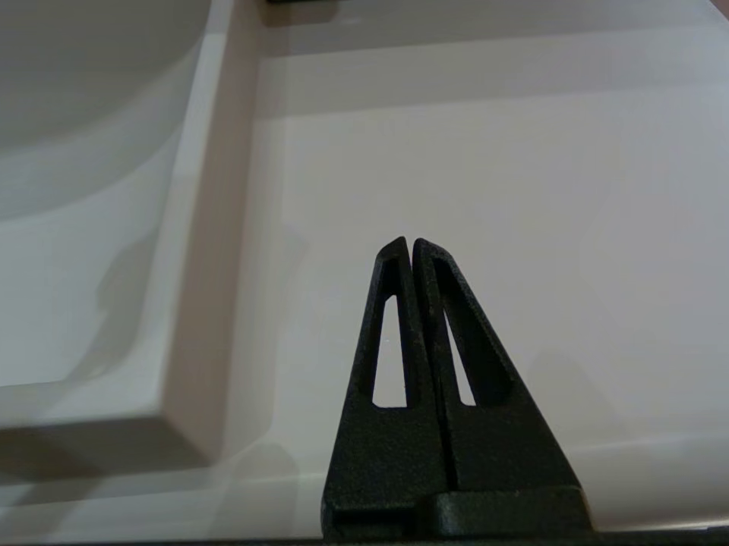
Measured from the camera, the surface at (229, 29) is 12 inches away.
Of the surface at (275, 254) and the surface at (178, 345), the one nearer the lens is the surface at (178, 345).
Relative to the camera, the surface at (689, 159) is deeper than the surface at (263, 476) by 3 inches.
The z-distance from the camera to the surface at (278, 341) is 10 inches.
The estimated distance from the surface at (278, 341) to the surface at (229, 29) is 8 inches.
